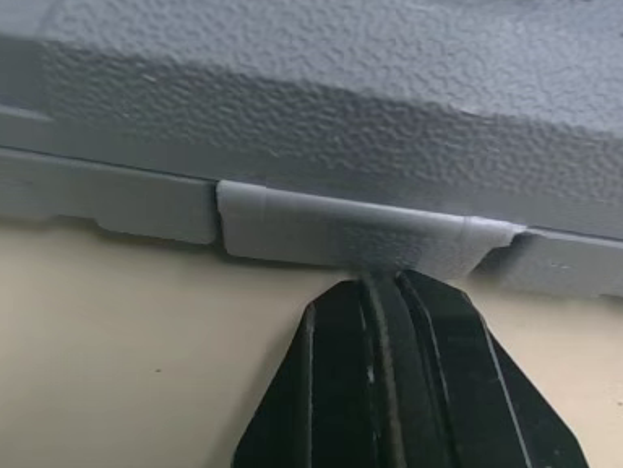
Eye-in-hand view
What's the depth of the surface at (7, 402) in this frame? 3.6in
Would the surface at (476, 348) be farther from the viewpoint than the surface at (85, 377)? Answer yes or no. no
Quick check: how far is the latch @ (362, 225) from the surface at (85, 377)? 1.8in
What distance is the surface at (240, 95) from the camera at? 2.6in
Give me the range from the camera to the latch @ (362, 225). 3.1in
